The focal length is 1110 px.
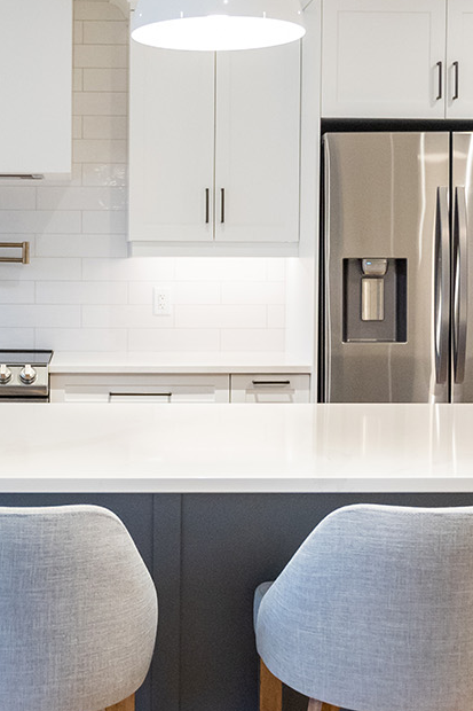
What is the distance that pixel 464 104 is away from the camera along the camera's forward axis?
4221 mm

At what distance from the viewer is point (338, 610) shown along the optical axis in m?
1.88

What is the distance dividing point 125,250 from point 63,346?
0.49 m

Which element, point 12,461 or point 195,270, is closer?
point 12,461

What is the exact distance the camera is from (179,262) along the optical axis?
4.76m

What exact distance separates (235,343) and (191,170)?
0.83 m

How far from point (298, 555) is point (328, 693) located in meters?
0.23

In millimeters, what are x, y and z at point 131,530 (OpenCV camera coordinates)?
(-219, 358, 2281)

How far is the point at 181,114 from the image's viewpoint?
4.35 m

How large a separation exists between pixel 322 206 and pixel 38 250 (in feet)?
4.20

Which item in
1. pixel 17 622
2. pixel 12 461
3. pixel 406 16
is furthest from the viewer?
pixel 406 16

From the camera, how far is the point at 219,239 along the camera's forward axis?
14.5 feet

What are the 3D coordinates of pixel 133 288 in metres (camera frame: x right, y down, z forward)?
(-0.45, -0.29, 4.75)

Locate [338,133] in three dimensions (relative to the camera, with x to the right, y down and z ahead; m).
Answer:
(0.38, -0.83, 4.15)

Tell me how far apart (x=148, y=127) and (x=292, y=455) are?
2387 millimetres

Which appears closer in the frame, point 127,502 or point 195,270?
point 127,502

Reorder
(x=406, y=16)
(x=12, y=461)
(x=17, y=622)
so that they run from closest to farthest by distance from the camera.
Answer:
(x=17, y=622) → (x=12, y=461) → (x=406, y=16)

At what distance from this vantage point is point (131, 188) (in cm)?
436

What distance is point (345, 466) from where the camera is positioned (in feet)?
7.20

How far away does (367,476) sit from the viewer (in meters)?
2.11

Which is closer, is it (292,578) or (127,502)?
(292,578)

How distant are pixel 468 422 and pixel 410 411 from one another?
23 centimetres

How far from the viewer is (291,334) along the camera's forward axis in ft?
15.3
